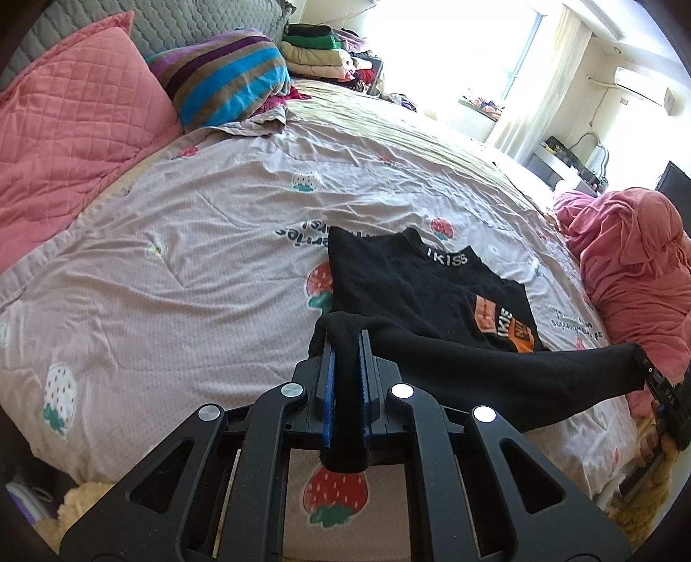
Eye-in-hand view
Q1. Guess how far the spot at (518,83) is from the lens. Use a full sentence.
A1. The estimated depth of the spot at (518,83) from the camera is 188.0 cm.

Q2. Which of the spot at (286,303) and the spot at (331,102) is at the greater distance from the camera? Use a full sentence.
A2. Of the spot at (286,303) and the spot at (331,102), the more remote from the camera is the spot at (331,102).

Q3. closer one? the spot at (342,414) / the strawberry-print quilt at (194,268)
Use a full sentence.
A3. Between the spot at (342,414) and the strawberry-print quilt at (194,268), the one closer to the camera is the spot at (342,414).

